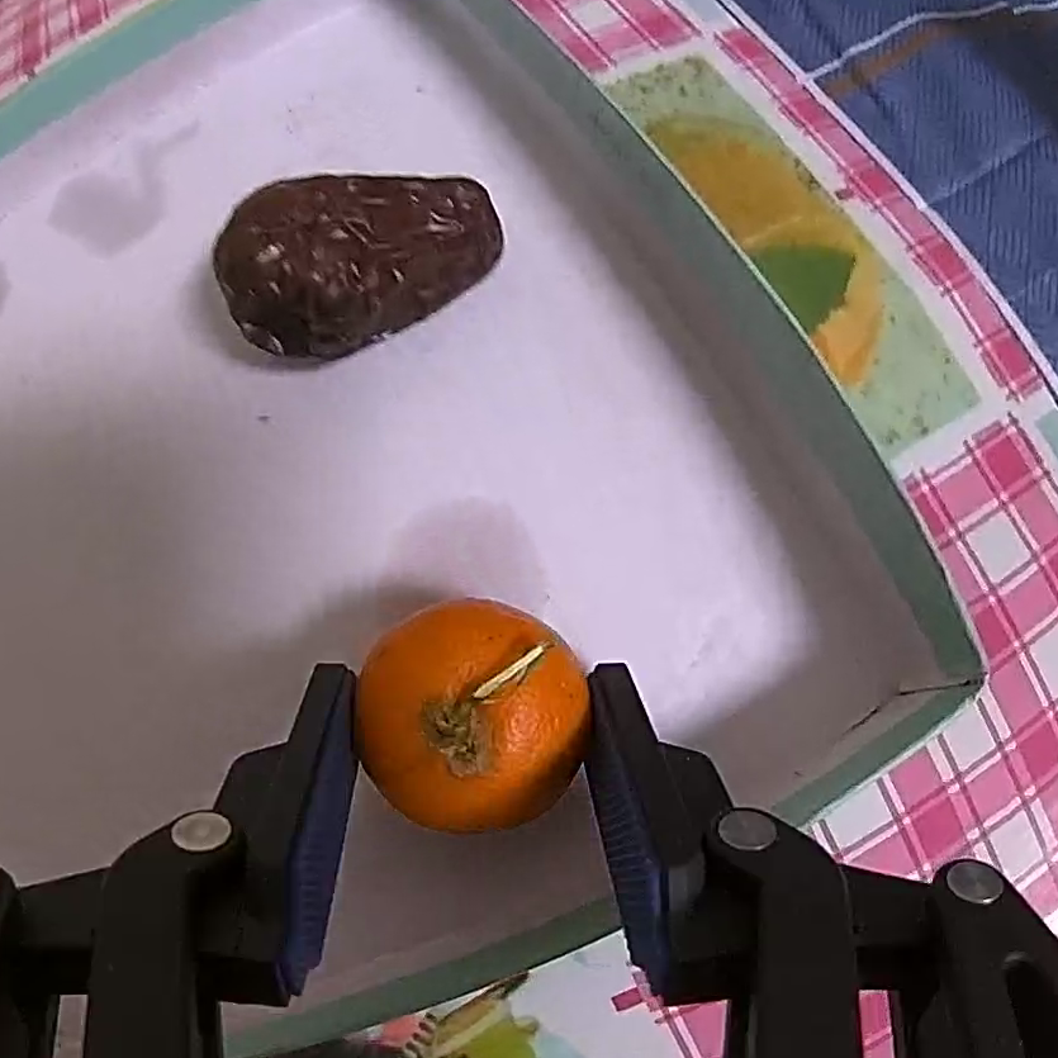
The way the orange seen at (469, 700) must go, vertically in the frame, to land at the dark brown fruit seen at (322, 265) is up.
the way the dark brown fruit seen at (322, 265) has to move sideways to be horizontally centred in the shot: right.
